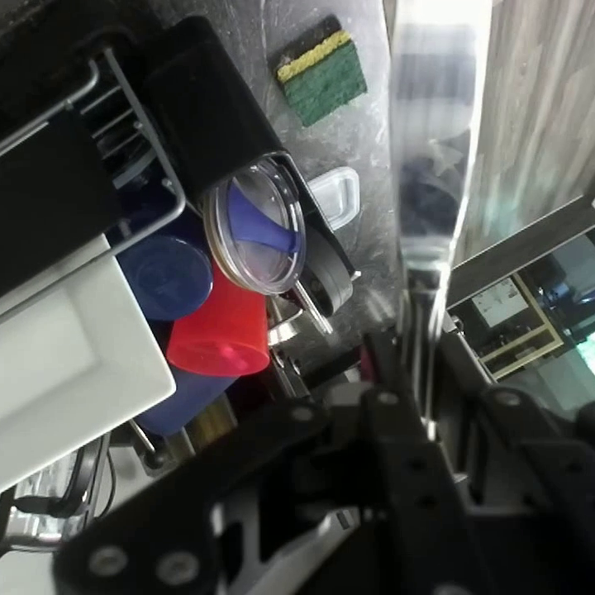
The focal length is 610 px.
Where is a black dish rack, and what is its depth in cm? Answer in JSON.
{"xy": [10, 216], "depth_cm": 34.9}
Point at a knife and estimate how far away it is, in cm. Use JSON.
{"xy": [430, 191], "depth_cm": 14.9}
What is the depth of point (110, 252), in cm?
32.9
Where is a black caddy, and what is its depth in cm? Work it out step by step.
Position in the image: (210, 98)
Edges: (156, 126), (243, 80)
Size in pixels = √((243 - 156)² + (126 - 80)²) = 98 px
Actual size ≈ 5.7 cm
Distance = focal length × actual size / size in pixels = 610 × 5.7 / 98 = 35.5 cm
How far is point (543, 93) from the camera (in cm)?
305.2
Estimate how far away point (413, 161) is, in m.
0.148
